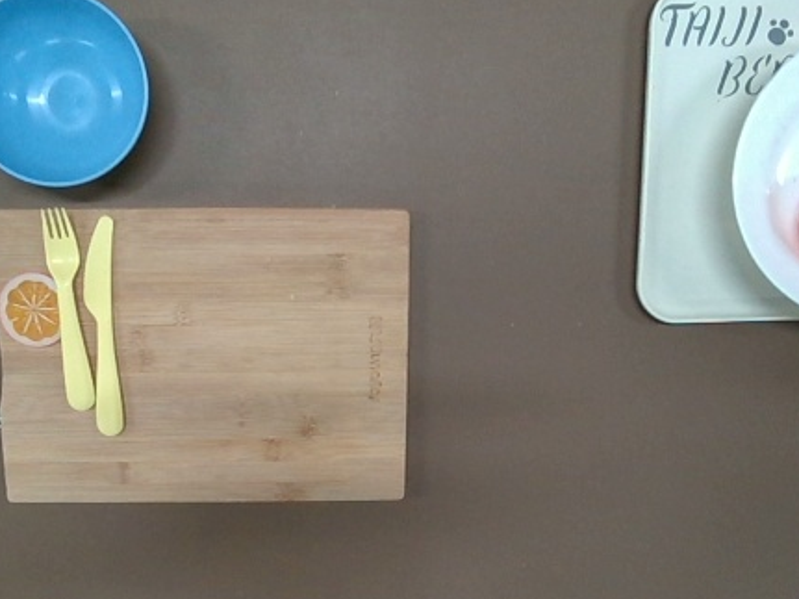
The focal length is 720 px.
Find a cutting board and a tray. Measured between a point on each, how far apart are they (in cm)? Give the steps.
Cutting board: at (260, 318), depth ≈ 56.9 cm
Tray: at (722, 30), depth ≈ 55.3 cm
Difference in the image plane ≈ 42.3 cm
Depth difference = 56.9 - 55.3 = 1.6 cm
Distance = √(difference in the image plane² + depth difference²) = √(42.3² + 1.6²) = 42.3 cm
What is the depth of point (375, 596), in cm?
62.8
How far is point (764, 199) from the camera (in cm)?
57.8
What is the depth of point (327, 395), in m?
0.581
